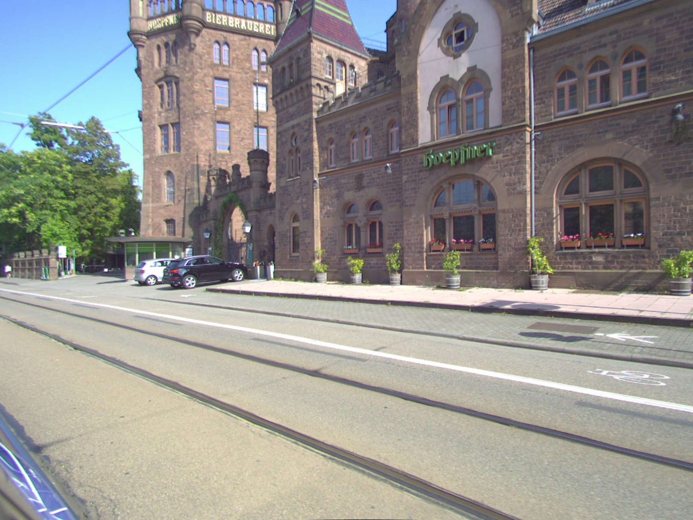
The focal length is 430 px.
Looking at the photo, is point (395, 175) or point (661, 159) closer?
point (661, 159)

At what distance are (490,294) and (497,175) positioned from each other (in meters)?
3.94

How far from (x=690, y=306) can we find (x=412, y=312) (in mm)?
6412

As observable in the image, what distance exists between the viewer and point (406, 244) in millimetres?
17079

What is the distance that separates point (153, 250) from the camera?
106 ft

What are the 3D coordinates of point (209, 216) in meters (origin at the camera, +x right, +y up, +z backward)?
(-9.71, 3.04, -31.33)

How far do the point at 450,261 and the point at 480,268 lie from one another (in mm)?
1069

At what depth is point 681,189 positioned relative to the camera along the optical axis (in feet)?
36.6

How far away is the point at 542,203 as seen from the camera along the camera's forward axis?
13.7 metres

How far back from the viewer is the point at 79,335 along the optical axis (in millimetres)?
9421

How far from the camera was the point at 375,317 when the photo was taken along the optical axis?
456 inches

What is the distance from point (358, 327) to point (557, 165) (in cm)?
835

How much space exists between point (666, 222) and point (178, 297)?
61.6ft

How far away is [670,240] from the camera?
37.2 feet

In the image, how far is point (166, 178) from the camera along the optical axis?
1409 inches

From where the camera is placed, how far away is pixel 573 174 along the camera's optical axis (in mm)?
13207

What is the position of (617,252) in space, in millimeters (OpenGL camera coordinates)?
(7918, 207, -12259)

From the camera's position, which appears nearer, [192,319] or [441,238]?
[192,319]

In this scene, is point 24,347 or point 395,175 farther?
point 395,175

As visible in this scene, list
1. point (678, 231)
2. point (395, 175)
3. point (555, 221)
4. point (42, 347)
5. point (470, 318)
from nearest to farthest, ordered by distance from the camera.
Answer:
point (42, 347), point (470, 318), point (678, 231), point (555, 221), point (395, 175)

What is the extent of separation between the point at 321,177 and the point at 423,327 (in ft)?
42.6

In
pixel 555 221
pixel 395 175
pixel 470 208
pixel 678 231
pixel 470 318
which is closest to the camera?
pixel 470 318

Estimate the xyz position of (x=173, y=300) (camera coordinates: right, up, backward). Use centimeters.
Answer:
(-729, -166, -1865)
